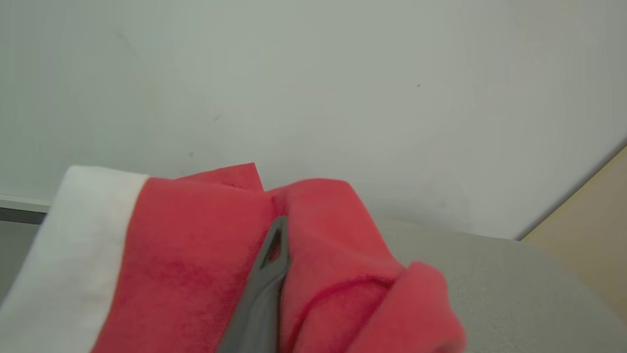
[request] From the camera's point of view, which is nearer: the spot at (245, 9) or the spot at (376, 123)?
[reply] spot at (245, 9)
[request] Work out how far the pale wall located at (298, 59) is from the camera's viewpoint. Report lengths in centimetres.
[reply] 50.1
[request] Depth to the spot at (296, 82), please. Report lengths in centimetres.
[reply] 52.1
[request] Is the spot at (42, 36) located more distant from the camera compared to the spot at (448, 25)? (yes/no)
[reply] No.
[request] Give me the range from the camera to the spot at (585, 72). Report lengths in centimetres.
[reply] 64.2
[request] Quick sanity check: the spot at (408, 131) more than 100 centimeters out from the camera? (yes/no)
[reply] No.
